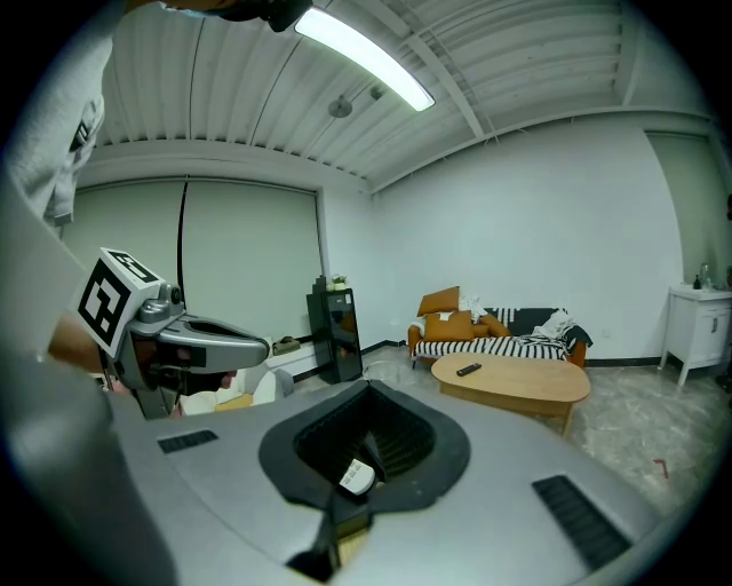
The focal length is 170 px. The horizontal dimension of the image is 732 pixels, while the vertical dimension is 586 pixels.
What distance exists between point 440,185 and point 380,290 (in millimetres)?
1836

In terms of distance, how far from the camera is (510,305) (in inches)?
65.31

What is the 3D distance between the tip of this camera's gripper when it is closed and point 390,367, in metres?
0.286

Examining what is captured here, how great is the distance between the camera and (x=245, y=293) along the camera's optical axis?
1.778m

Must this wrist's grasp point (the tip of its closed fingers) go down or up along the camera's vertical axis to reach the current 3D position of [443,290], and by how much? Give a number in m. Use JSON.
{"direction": "up", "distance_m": 0.126}

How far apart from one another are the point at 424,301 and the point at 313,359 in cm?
163.1

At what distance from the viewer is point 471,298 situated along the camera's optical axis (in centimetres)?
193.2

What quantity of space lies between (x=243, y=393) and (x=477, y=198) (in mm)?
3297

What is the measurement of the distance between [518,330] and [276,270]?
2.884m

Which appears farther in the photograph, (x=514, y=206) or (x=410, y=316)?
(x=410, y=316)

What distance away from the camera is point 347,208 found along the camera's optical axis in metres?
2.520

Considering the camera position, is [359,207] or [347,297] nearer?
[347,297]

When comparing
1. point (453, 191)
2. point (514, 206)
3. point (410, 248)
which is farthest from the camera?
point (410, 248)

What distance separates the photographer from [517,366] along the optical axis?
88.4cm

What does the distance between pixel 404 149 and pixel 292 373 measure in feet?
10.824

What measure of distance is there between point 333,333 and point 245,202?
6.387 feet

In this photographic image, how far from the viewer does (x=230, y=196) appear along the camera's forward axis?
1613mm

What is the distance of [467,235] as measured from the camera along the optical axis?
193.5cm

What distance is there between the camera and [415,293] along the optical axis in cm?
256.3

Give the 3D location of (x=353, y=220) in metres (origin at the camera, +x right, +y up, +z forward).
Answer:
(-0.226, 1.187, 2.598)

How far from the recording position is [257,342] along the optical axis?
5.98 inches

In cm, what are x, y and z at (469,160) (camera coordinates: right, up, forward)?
(130.0, 173.8, 171.2)

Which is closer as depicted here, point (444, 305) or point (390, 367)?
point (390, 367)

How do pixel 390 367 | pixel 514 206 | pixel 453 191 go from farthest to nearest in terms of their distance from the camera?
pixel 453 191
pixel 514 206
pixel 390 367

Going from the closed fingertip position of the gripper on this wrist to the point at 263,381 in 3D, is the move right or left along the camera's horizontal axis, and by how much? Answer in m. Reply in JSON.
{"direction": "left", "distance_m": 0.936}

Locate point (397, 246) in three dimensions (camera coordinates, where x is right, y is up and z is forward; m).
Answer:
(0.464, 0.785, 2.696)

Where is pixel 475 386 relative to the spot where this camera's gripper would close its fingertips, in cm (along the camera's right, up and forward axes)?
(61.1, -46.0, 72.1)
